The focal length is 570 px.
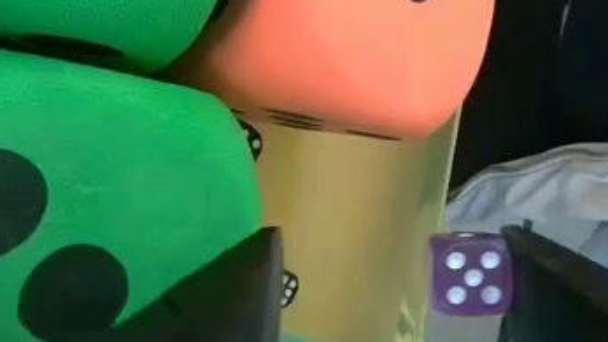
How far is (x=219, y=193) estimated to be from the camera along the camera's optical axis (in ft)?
0.367

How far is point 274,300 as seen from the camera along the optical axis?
0.298ft

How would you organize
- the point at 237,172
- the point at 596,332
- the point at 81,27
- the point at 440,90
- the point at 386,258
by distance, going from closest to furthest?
the point at 596,332
the point at 81,27
the point at 237,172
the point at 440,90
the point at 386,258

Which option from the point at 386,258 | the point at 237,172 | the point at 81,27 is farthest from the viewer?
the point at 386,258

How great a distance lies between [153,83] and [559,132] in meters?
0.582

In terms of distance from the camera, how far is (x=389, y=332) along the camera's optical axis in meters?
0.199

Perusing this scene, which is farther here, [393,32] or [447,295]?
[393,32]

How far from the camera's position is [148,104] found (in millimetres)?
100

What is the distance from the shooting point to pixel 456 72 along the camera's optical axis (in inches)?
5.93

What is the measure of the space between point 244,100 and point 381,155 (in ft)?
0.430

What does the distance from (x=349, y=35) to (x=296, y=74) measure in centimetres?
1.5

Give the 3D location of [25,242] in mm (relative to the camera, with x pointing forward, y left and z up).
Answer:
(92, 43, -11)

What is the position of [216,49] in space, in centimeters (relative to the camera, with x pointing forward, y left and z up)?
(12.2, 1.8, 2.6)

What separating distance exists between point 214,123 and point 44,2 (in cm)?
3.7

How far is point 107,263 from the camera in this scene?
10.0cm

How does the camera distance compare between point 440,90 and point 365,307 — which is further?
point 365,307

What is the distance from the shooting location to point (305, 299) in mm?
239

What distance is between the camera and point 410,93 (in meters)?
0.141

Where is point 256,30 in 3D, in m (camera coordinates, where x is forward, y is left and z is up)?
(0.118, 0.010, 0.029)

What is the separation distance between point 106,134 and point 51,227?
17 millimetres

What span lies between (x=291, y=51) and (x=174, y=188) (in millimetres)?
39

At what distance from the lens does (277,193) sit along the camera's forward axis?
225 mm

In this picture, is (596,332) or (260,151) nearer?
(596,332)
